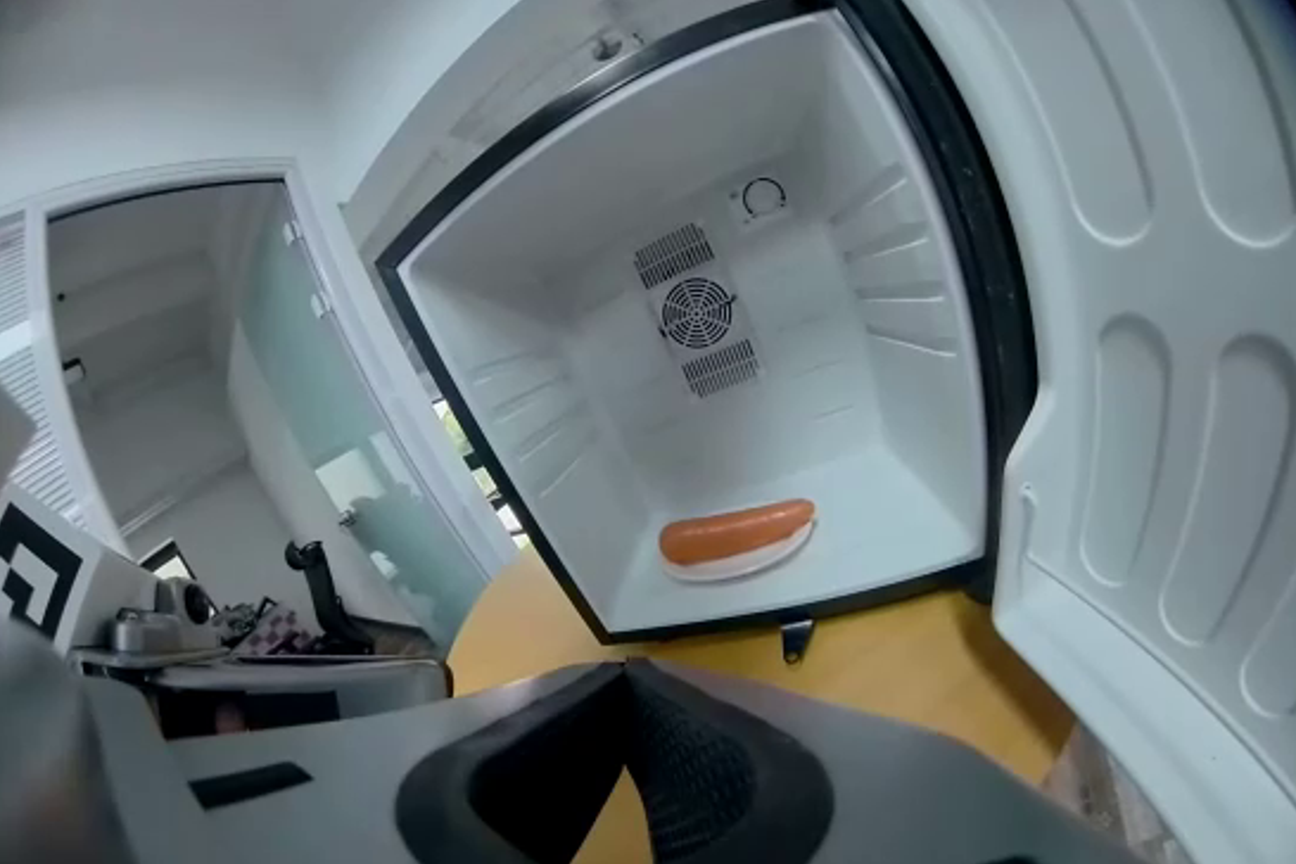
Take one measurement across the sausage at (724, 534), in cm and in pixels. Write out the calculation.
Actual span ≈ 16.1 cm
Endpoints: (660, 547), (809, 519)
Apparent span = √((809 - 660)² + (547 - 519)²) = 152 px
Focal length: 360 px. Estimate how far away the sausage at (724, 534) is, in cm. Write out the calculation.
Distance from the camera = focal length × actual span / apparent span = 360 × 16.1 / 152 = 38.1 cm
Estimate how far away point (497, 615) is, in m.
0.609
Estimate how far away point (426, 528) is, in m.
1.331
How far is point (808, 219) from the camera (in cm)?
31.4
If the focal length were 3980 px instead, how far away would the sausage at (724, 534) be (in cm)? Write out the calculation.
Distance from the camera = focal length × actual span / apparent span = 3980 × 16.1 / 152 = 421.6 cm
